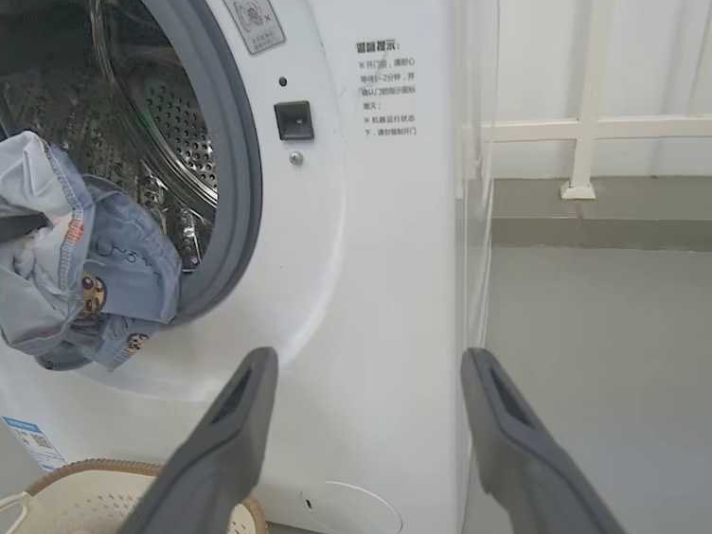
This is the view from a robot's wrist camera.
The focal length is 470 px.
How much distance separates the camera from the round filter cover seen at column 351, row 510, in centimetres?
Answer:
43.4 centimetres.
How much distance separates the camera from pixel column 621, row 347, in centimetres?
Answer:
70.8 centimetres.
How much distance separates the camera from pixel column 498, row 249, in centimetres?
Answer:
103.3 centimetres.
How much distance separates the camera from the blue energy sticker seen at column 35, row 437, in centimetres?
Answer:
55.6 centimetres.
How much distance separates the camera from pixel column 524, row 512, in centimetres?
Answer:
7.2 centimetres.
How much distance separates the camera from pixel column 5, row 32, in centimetres?
Answer:
42.6 centimetres.
The blue energy sticker seen at column 35, row 437 is how far from the round filter cover seen at column 351, row 510, in centimetres?
Answer:
40.7 centimetres.
